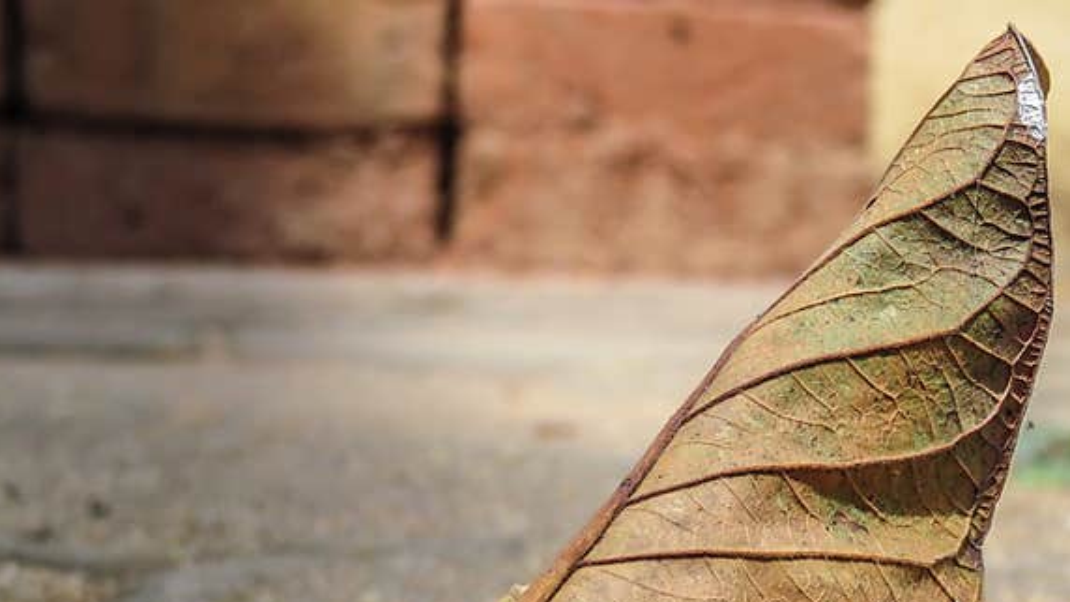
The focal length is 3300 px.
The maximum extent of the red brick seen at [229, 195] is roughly 0.7 ft.
